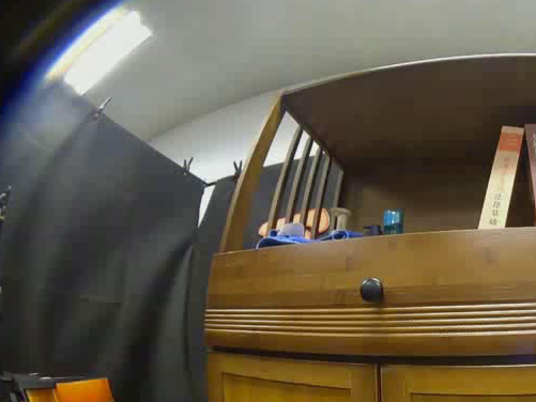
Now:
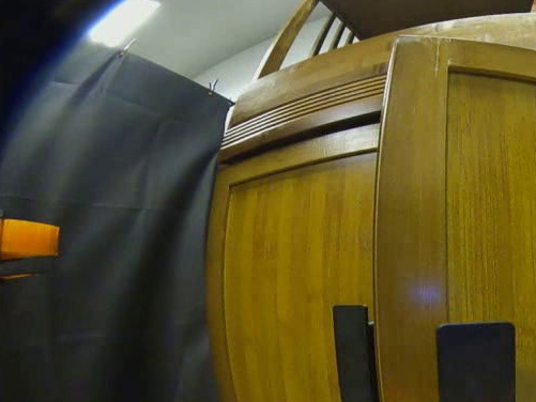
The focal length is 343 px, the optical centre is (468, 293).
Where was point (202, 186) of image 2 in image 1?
[179, 281]
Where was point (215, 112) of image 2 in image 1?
[189, 198]
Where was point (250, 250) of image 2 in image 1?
out of view
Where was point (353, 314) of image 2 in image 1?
out of view
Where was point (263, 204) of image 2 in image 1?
out of view
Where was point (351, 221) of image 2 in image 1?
out of view
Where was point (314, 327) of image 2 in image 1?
out of view
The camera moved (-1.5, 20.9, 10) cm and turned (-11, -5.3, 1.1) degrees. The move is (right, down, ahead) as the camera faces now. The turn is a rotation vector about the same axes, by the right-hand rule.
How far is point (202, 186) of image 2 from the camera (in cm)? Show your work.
Match in image 1: (179, 281)
Lens distortion: too large to triangulate
Estimated depth: about 89.6 cm
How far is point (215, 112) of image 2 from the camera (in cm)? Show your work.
Match in image 1: (189, 198)
Lens distortion: too large to triangulate
Estimated depth: about 92.9 cm
